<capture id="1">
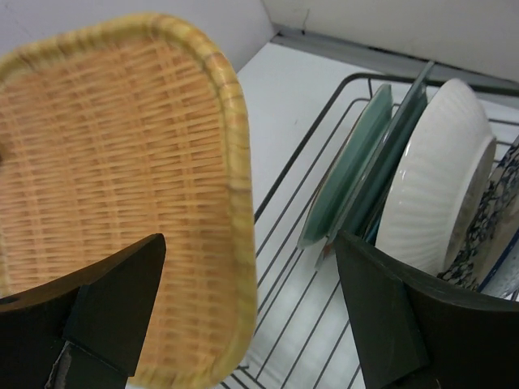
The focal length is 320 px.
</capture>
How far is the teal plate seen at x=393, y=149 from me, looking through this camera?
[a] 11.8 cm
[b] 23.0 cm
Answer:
b
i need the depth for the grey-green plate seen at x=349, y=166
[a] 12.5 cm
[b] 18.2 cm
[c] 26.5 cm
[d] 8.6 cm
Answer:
c
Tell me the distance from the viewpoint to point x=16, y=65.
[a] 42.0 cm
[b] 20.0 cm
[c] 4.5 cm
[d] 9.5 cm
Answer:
b
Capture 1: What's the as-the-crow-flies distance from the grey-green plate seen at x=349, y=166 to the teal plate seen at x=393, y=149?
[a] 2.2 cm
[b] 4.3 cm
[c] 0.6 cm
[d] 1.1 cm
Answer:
b
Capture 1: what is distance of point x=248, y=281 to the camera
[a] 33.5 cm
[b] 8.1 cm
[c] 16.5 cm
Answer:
c
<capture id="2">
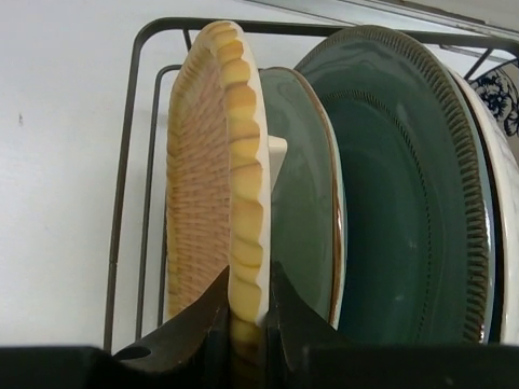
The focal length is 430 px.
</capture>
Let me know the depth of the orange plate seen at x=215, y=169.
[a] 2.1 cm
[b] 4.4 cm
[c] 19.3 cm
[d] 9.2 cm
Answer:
c
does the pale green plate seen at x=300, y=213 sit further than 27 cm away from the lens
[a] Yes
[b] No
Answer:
b
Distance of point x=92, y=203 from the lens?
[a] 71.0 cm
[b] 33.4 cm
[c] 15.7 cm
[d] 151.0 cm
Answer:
b
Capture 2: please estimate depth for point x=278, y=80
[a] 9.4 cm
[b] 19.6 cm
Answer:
b
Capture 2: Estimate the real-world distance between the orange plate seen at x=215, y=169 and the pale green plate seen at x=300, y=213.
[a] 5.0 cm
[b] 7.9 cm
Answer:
a
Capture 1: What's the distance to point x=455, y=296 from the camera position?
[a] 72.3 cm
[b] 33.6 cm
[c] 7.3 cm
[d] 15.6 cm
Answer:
c
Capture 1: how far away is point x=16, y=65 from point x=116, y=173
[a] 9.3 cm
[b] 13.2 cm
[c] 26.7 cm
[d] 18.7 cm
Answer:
a
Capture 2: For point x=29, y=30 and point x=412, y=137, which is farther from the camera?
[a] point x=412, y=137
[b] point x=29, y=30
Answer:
b
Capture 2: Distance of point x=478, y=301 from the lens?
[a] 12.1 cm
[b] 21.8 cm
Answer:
a
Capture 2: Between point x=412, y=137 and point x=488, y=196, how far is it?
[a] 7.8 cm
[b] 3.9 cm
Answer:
b
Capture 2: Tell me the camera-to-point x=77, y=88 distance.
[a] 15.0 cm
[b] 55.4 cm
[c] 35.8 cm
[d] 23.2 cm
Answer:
c
